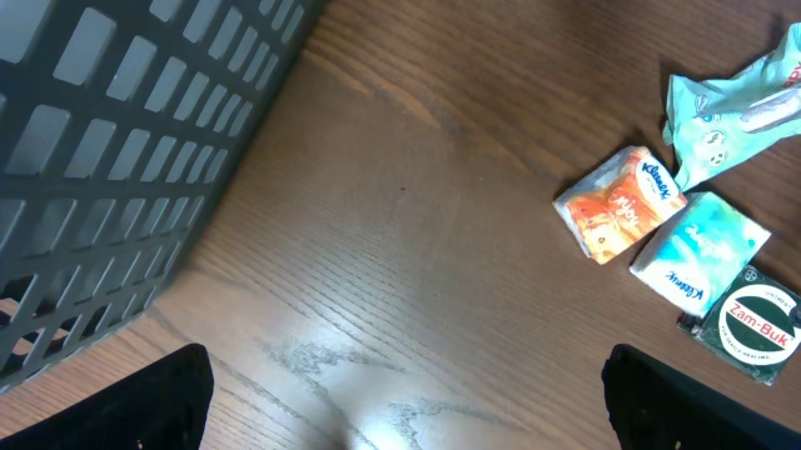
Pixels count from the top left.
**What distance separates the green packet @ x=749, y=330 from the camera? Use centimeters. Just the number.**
27.7

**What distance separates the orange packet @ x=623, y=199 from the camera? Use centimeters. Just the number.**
27.2

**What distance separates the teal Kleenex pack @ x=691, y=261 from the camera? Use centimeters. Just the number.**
27.3

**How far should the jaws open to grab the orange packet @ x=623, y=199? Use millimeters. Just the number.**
75

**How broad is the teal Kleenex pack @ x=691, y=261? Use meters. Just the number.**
0.074

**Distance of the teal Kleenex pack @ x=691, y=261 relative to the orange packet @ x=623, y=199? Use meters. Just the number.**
0.063

